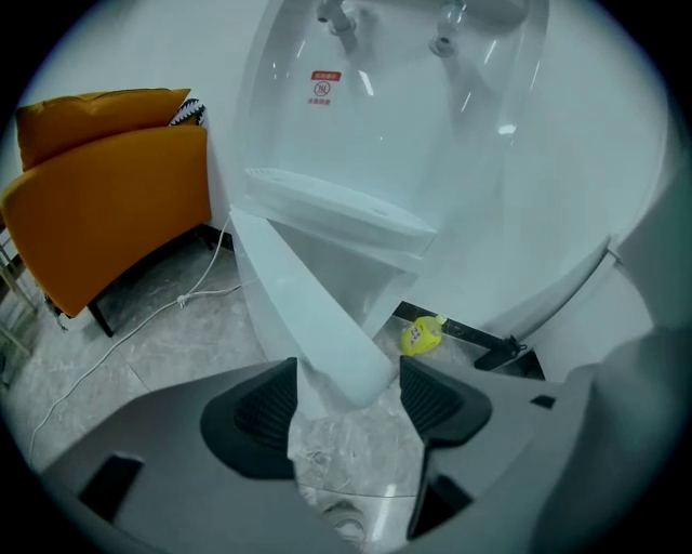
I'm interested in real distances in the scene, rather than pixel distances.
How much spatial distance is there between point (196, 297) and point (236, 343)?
0.827ft

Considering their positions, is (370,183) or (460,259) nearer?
(370,183)

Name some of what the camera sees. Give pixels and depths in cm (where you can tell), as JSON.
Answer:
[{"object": "orange sofa", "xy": [109, 195]}, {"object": "yellow bottle", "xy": [421, 335], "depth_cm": 48.5}]

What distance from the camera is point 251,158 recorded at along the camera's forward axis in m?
0.16

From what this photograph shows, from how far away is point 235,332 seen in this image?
43.2cm

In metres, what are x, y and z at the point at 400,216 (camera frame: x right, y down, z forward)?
(0.055, -0.063, 0.157)

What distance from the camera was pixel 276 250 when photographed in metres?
0.15

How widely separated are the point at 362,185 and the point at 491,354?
2.704 ft

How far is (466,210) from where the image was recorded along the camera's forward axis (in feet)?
0.45

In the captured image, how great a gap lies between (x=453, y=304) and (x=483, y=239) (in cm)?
27.4

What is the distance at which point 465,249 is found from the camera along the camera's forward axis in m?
0.43

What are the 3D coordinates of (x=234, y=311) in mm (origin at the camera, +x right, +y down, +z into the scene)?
(-380, 111, 481)

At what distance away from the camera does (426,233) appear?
15.3 centimetres

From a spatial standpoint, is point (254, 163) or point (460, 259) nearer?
point (254, 163)

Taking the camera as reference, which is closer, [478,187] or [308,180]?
[478,187]

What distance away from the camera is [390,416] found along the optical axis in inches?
14.64

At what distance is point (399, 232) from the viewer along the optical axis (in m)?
0.15

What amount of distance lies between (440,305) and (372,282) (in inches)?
17.40
